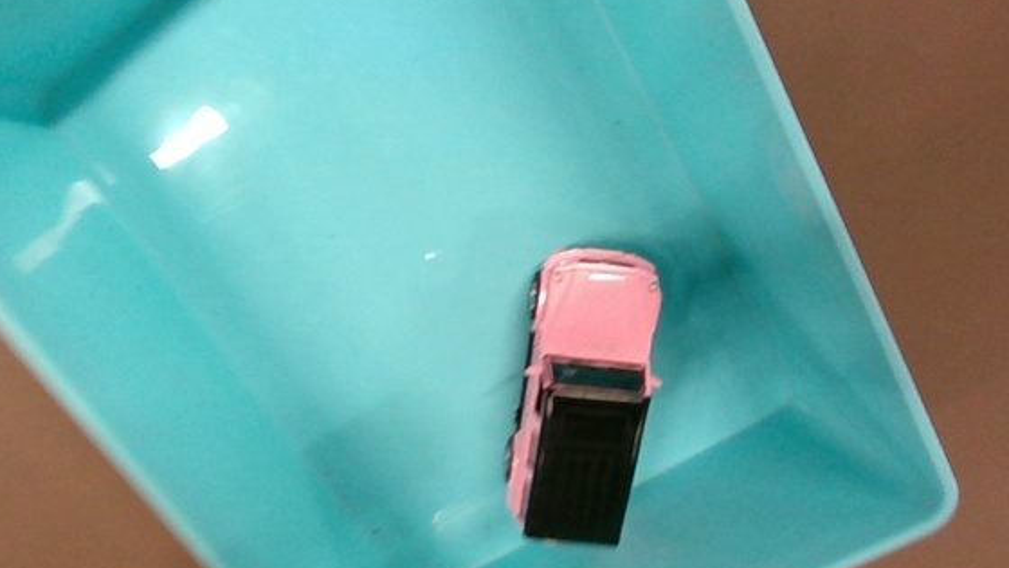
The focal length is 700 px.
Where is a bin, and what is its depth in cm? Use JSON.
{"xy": [127, 363], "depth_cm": 26.0}
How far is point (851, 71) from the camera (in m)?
0.285
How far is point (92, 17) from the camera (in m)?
0.249
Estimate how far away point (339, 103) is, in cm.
29.1
